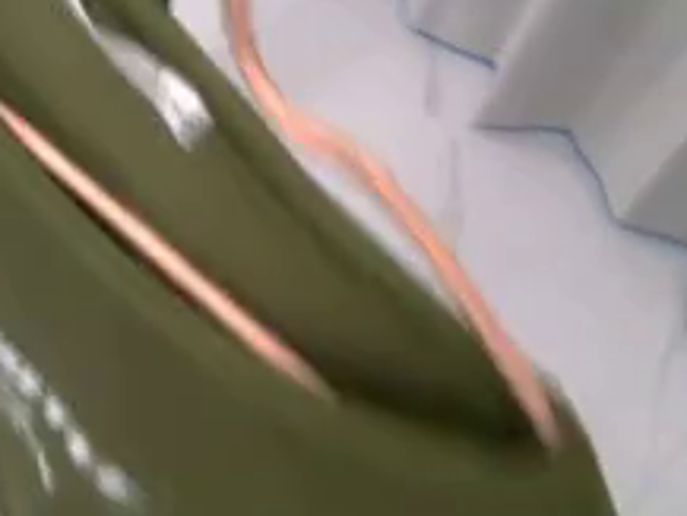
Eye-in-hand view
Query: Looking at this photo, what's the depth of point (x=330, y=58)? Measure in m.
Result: The depth is 1.48 m.
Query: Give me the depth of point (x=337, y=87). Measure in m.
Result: It's about 1.46 m away.
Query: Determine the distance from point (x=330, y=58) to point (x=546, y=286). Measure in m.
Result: About 0.44 m.
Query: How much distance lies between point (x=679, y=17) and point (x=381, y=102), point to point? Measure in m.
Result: About 0.41 m, straight-line.
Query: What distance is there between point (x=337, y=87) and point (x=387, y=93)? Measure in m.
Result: About 0.08 m apart.
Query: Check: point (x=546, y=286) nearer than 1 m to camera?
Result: no
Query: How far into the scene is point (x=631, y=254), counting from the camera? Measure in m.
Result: Around 1.44 m.
